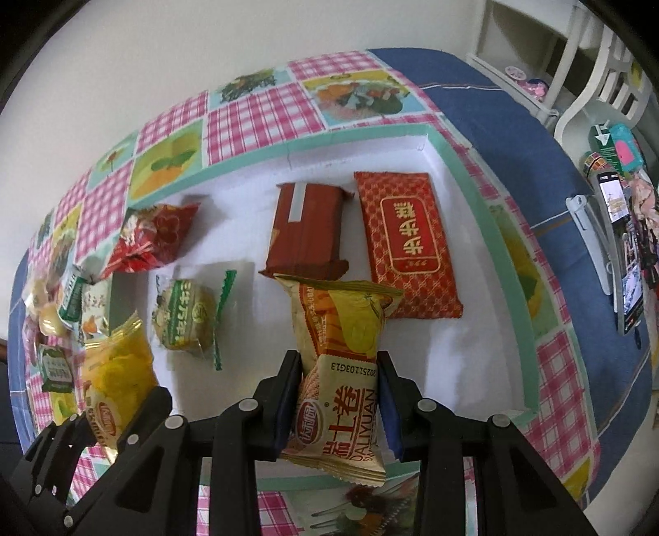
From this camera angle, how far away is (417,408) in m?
0.074

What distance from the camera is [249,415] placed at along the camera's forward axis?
0.071 m

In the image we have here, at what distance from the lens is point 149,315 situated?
0.563 feet

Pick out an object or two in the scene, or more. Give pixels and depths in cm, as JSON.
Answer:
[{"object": "brown packet", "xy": [307, 230], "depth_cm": 14.9}, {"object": "orange-and-cream snack pack", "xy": [341, 371], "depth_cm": 9.5}, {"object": "desk", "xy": [255, 111], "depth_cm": 22.8}, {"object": "tray", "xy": [470, 177], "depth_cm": 15.1}]

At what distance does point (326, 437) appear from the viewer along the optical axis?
87mm

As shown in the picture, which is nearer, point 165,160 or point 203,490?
point 203,490

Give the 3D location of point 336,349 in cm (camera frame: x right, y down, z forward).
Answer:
(0.1, 2.3, 9.8)

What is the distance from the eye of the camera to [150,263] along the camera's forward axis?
156 millimetres

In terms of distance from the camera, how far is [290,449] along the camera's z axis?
88 millimetres

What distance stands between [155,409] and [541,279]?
28.1 cm

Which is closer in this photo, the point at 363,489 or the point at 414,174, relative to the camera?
the point at 363,489

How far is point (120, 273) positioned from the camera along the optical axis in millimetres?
163

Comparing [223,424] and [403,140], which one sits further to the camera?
[403,140]

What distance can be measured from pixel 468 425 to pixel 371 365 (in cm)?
4.6

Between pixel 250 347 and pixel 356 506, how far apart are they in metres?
0.131

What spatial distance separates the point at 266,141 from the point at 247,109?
0.077 metres

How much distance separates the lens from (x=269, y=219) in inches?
7.26

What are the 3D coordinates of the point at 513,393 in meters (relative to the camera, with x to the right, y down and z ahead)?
(0.120, 0.068, 0.128)
